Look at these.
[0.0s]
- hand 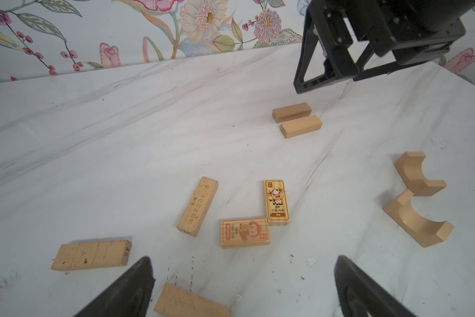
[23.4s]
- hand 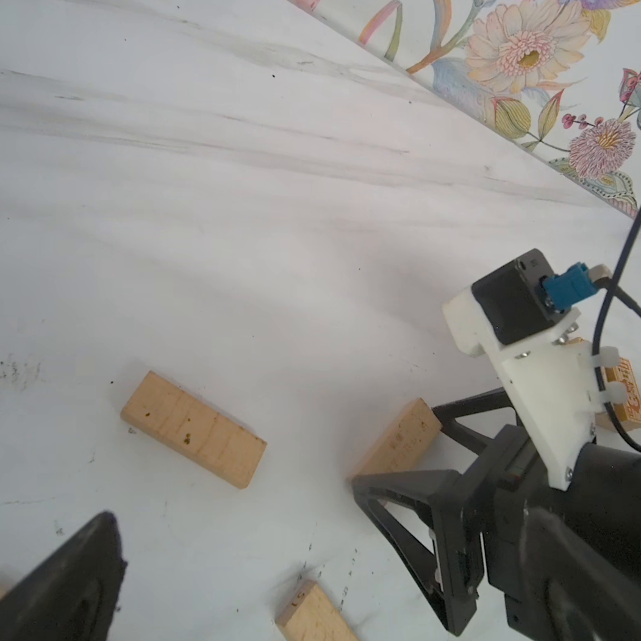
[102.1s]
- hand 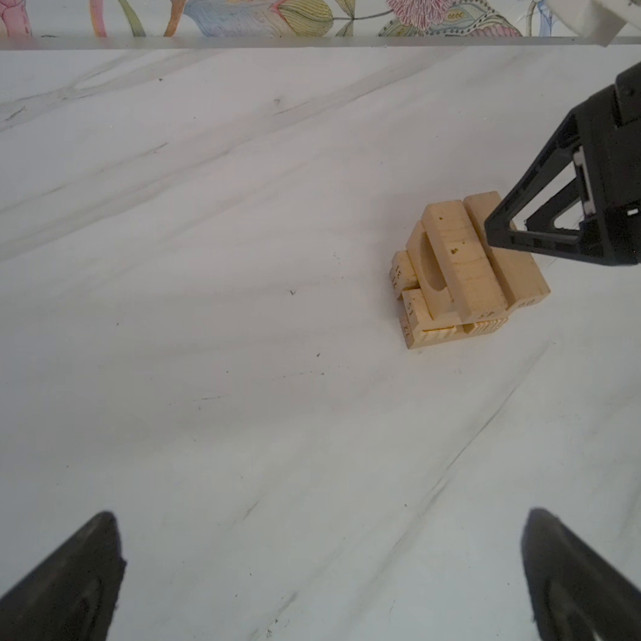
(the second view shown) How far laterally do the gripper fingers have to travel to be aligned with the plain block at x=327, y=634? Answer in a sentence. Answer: The arm's lateral step to align the jaws with the plain block at x=327, y=634 is 3 millimeters right.
